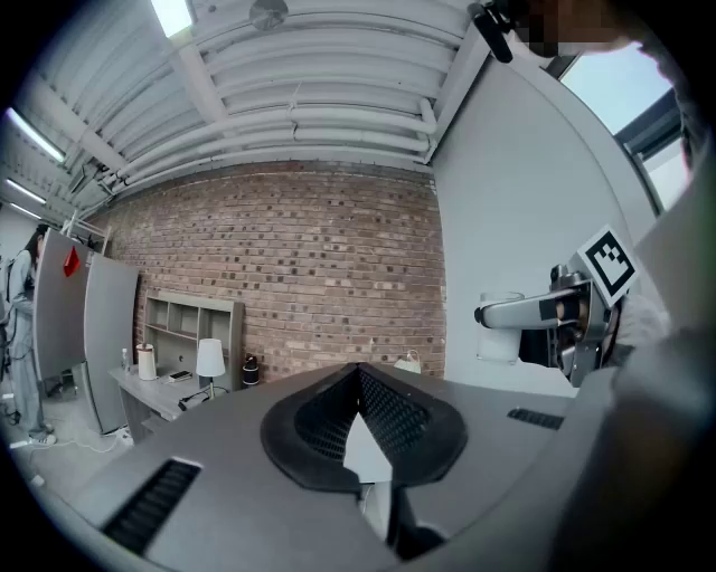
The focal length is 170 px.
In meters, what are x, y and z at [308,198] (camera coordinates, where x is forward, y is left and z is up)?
(1.151, 0.362, 0.645)

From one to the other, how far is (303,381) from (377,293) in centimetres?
101.7

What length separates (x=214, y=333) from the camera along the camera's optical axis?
0.926 meters

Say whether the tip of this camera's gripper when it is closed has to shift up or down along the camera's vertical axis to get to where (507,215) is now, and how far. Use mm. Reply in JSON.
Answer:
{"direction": "up", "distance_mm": 403}

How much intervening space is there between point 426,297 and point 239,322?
1244 mm

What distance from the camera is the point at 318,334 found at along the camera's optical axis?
3.321 feet

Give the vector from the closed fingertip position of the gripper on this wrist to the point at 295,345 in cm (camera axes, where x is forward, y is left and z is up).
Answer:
(87.9, 38.9, -32.9)

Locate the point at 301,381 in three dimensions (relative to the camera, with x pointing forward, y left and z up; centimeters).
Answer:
(8.0, 2.9, -5.2)

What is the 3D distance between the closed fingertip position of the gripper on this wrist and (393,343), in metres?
1.014

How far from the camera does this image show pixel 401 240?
1.158 metres

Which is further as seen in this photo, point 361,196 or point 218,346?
point 361,196

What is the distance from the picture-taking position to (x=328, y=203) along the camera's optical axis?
1.157 meters

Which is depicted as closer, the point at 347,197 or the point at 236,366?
the point at 236,366

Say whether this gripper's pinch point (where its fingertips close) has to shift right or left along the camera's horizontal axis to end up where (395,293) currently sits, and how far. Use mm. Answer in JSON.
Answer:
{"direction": "right", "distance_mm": 246}

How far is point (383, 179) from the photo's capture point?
123.8 centimetres

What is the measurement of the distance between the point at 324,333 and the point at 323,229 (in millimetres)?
693

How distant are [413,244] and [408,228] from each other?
0.413ft

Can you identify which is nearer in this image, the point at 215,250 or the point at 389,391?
the point at 389,391

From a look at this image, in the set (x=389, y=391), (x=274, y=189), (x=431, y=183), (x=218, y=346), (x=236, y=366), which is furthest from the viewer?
(x=431, y=183)

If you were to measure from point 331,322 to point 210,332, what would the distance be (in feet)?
2.778

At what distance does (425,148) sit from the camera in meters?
1.021

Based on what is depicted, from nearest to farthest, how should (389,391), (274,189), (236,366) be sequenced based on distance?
(389,391), (236,366), (274,189)

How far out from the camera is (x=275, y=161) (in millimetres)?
1190

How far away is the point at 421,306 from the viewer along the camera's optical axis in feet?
3.599

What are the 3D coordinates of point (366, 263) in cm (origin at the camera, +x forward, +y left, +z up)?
(110.9, -6.2, 14.4)

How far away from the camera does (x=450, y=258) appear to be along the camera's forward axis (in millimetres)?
1118

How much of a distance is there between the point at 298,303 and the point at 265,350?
1.229 ft
